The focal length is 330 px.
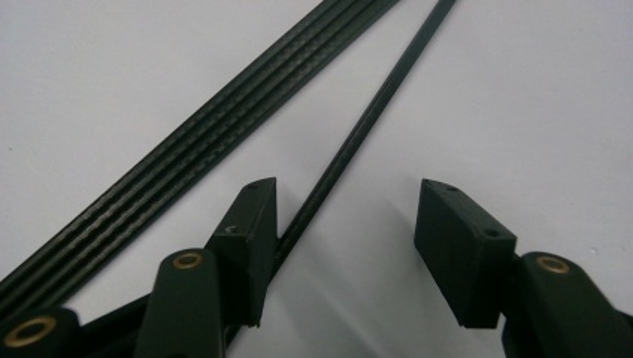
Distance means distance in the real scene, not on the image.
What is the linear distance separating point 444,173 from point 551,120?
0.052m

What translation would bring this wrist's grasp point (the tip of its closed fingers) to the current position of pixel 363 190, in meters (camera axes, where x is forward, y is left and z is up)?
(0.005, -0.008, 0.002)

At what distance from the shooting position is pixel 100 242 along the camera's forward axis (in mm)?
110

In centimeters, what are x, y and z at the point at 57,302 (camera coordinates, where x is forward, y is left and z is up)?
(10.5, 8.4, -4.0)

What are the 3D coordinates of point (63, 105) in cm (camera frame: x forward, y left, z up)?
(13.2, 10.3, 3.0)

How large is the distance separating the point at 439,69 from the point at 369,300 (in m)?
0.098

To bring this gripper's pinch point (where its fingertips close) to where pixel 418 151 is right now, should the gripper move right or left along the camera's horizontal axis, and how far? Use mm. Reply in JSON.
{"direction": "right", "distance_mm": 30}

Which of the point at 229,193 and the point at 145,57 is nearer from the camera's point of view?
the point at 229,193

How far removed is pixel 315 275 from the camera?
4.22 inches

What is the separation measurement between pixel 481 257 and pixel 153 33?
0.157m

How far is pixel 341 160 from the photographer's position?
0.400ft

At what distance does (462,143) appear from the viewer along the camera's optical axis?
124 millimetres

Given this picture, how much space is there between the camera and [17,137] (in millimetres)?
126

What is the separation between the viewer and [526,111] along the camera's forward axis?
0.130 metres

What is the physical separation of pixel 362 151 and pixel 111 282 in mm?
98

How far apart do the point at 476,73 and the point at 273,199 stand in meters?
0.105

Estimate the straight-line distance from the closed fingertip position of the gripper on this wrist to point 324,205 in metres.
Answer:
0.007

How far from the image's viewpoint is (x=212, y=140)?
121 millimetres

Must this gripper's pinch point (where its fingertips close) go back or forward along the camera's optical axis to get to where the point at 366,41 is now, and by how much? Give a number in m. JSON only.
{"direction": "forward", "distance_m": 0.031}

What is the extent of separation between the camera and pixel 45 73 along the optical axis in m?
0.138

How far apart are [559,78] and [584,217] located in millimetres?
61

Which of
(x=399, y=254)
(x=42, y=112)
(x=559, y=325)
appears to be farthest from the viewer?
(x=42, y=112)

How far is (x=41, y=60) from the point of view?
14.0 centimetres

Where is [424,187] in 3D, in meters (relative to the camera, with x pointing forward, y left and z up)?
(0.090, -0.030, -0.002)

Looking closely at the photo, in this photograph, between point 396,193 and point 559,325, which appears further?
point 396,193

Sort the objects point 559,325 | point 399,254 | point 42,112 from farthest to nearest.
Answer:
point 42,112 → point 399,254 → point 559,325
